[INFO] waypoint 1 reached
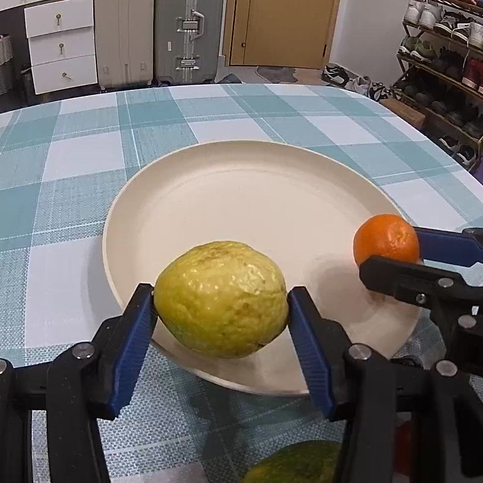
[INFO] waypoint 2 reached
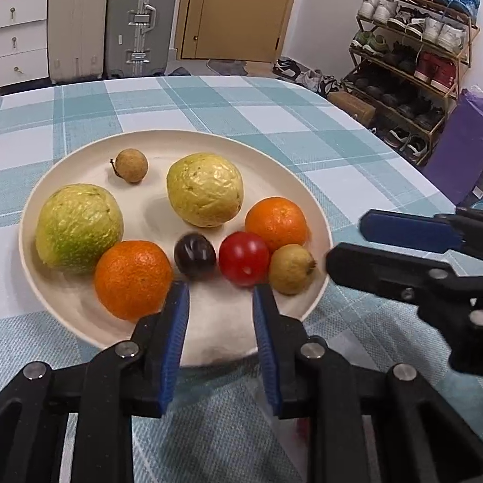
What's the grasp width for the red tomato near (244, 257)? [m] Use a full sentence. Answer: Edge to edge, the red tomato near (244, 257) spans 0.029 metres.
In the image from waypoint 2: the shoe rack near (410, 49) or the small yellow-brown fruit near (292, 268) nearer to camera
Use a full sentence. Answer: Looking at the shoe rack near (410, 49) and the small yellow-brown fruit near (292, 268), the camera sits closer to the small yellow-brown fruit.
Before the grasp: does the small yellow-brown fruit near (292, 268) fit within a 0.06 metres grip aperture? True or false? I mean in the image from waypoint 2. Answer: True
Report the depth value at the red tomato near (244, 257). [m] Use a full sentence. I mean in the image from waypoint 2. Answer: Seen from the camera, the red tomato near (244, 257) lies at a depth of 0.165 metres.
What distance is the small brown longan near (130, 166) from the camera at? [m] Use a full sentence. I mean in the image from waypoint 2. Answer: The depth of the small brown longan near (130, 166) is 0.217 metres.
